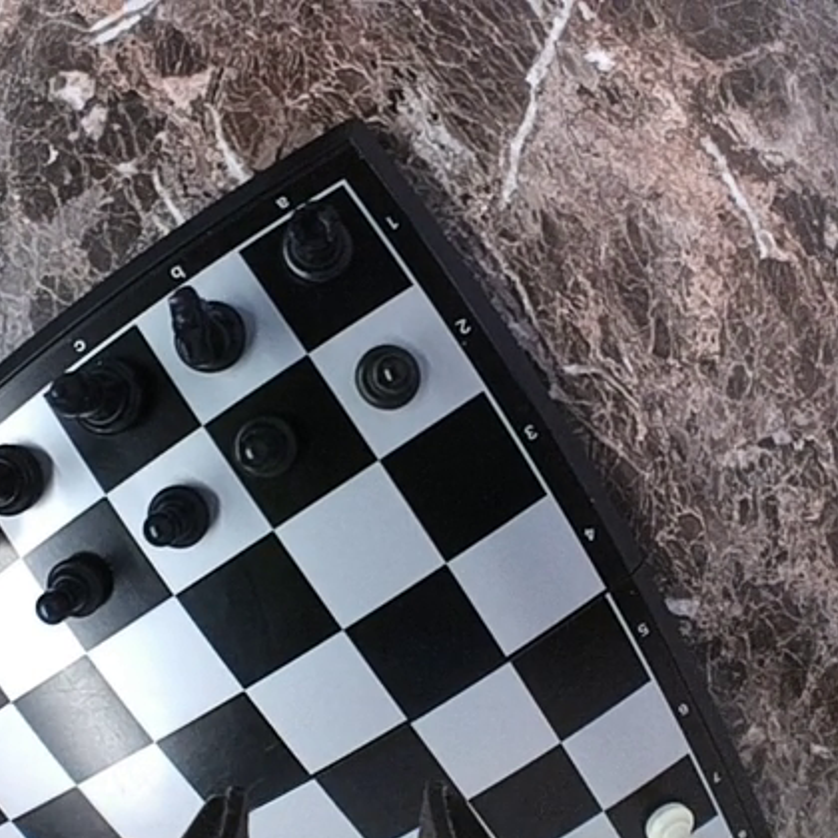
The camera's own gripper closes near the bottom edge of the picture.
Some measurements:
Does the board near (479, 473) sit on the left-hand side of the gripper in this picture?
No
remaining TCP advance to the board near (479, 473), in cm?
9.2 centimetres
